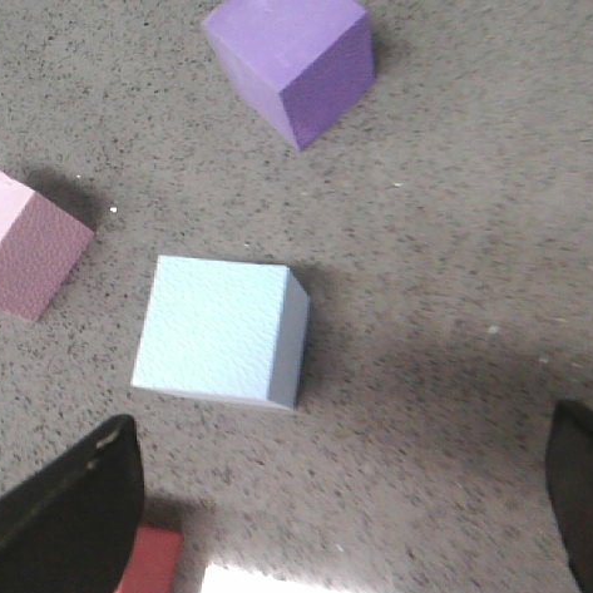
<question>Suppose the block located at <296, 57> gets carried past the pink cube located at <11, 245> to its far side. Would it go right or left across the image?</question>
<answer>left</answer>
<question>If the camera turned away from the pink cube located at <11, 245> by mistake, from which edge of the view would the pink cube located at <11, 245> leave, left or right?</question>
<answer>left</answer>
